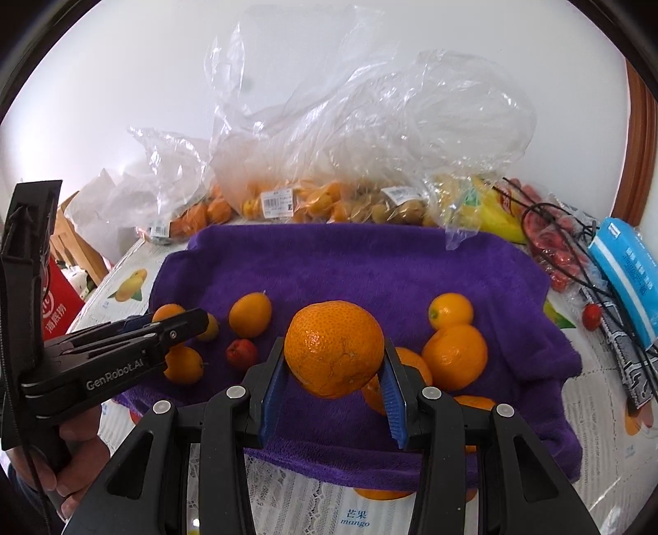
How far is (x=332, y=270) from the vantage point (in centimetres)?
24.9

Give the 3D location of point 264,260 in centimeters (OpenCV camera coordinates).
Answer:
(-7.6, -2.1, 26.8)

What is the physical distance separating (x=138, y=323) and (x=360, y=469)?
18.3cm

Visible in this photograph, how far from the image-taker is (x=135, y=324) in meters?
0.148

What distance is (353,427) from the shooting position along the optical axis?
13.9cm

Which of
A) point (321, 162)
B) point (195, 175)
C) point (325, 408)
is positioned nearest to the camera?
point (325, 408)

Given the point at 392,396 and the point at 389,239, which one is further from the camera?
the point at 389,239

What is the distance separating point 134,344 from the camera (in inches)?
3.41

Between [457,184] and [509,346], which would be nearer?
[509,346]

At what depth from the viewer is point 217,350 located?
0.190m

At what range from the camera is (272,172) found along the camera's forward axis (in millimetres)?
285

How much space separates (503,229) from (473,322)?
0.458 ft

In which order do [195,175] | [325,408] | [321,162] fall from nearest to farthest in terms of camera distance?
1. [325,408]
2. [195,175]
3. [321,162]

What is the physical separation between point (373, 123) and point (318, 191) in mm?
122

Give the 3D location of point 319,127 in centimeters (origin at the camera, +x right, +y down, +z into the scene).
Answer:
(-1.4, -15.1, 21.9)

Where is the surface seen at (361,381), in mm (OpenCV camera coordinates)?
(11, 40, 94)

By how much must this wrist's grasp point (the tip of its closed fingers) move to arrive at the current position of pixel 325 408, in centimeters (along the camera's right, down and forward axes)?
(-0.6, 4.7, 2.2)

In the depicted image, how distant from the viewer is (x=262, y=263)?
26.7 centimetres

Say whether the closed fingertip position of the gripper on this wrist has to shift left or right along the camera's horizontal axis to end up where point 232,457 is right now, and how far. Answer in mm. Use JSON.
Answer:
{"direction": "left", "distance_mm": 27}

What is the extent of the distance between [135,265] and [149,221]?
2.99 inches

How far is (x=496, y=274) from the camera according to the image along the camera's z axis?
7.75 inches

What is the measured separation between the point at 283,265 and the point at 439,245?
0.159m

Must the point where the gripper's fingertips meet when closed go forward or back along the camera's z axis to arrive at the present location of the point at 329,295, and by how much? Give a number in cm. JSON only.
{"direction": "forward", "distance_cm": 9.6}

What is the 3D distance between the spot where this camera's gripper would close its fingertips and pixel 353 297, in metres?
0.095

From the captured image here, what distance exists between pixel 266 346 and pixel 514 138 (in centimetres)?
25.6

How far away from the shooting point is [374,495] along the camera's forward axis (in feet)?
0.354

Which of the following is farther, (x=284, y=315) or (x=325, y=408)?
(x=284, y=315)
